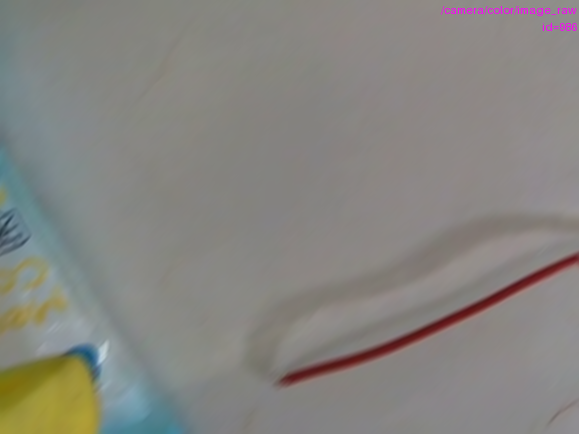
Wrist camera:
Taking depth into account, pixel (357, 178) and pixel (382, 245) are 24mm apart.
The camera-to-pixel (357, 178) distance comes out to 191mm.
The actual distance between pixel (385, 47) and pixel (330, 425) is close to 127mm.
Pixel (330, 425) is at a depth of 213mm.
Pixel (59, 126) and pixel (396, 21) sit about 104mm from each other.
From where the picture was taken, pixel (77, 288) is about 189mm away.
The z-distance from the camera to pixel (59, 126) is 183mm.
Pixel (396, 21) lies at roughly 178mm from the camera.
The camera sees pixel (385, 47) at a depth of 180mm.
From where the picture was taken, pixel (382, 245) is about 197mm away.
